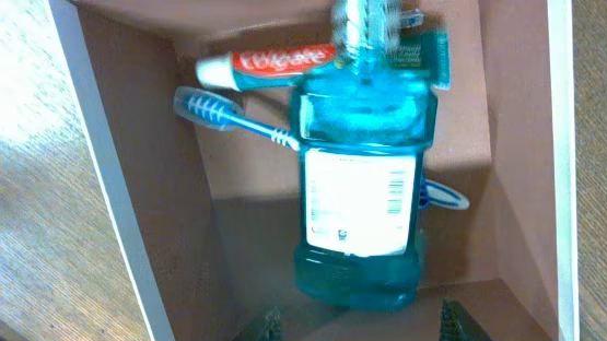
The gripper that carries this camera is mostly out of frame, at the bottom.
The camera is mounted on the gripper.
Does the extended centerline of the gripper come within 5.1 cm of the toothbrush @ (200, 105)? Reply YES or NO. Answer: NO
